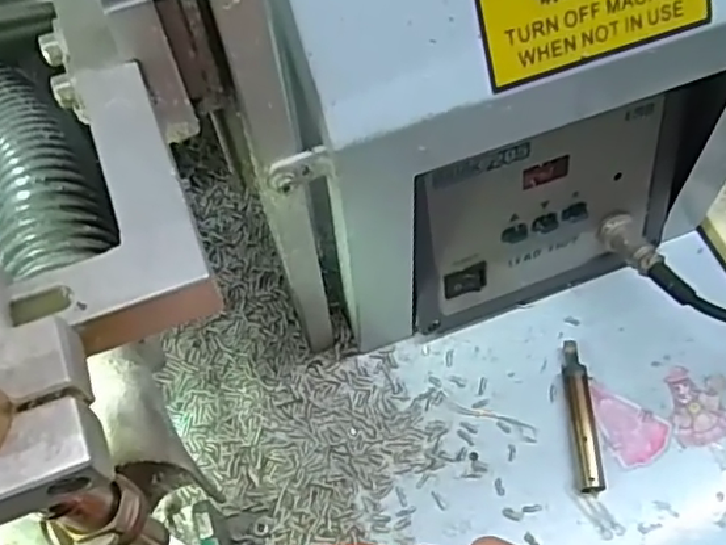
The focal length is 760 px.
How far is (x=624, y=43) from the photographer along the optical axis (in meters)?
0.246

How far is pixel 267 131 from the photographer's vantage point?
22.6 centimetres

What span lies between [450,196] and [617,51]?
0.088 m

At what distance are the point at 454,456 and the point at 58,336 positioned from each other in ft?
0.734

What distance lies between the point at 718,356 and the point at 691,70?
0.148 m

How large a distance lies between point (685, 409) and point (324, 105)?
0.736ft

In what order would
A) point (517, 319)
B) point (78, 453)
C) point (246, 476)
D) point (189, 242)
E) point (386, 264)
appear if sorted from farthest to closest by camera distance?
point (517, 319), point (246, 476), point (386, 264), point (189, 242), point (78, 453)

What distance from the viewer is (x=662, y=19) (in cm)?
24.6

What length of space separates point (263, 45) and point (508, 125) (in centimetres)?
9.1

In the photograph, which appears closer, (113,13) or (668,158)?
(113,13)

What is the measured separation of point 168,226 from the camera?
166mm

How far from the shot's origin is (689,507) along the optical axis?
1.035 feet

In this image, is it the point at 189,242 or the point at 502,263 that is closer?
the point at 189,242

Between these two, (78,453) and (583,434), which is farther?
(583,434)

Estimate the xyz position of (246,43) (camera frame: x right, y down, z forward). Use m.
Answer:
(-0.029, -0.056, 0.197)

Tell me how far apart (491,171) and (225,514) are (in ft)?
0.610

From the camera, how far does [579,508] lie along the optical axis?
12.52 inches

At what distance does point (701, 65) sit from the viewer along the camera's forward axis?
26.8 centimetres

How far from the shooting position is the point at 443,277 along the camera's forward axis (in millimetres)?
338

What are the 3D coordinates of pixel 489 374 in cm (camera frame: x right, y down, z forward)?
(6.0, 4.9, 35.4)

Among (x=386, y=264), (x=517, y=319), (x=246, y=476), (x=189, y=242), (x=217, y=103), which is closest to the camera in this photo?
(x=189, y=242)

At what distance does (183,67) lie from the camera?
0.669 ft

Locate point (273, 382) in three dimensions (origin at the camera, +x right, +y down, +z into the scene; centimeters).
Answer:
(-4.2, 5.3, 35.6)
